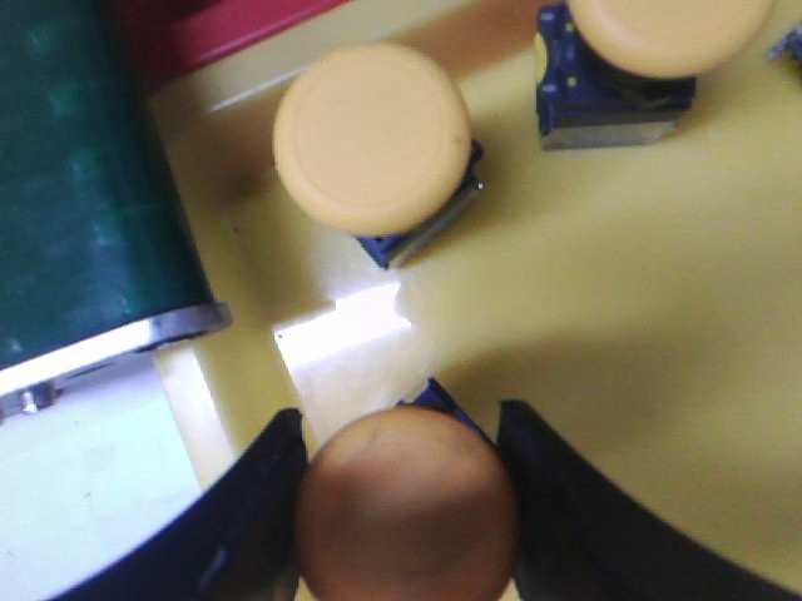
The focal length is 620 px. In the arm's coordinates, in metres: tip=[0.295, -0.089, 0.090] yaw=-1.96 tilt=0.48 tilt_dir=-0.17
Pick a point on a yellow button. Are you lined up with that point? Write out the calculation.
Yellow button: at (409, 507)
Going straight down, the gripper lands at: (413, 455)
Error right in the image ≈ 0.002 m
Error up in the image ≈ -0.004 m
Image right, in the arm's axes = (cos(yaw), sin(yaw)) = (cos(-1.96), sin(-1.96)) = (-0.379, -0.925)
Image up, in the arm's axes = (-sin(yaw), cos(yaw)) = (0.925, -0.379)
Move = error right × image right + error up × image up = 0.002 × (-0.379, -0.925) + (-0.004) × (0.925, -0.379) = (-0.004, 0.000) m
New position = tip + move = (0.295, -0.089) + (-0.004, 0.000) = (0.291, -0.089) m
Length of the move = √((-0.004)² + 0.000²) = 0.004 m
Lined up (within 0.02 m)? 0.004 < 0.02, so yes
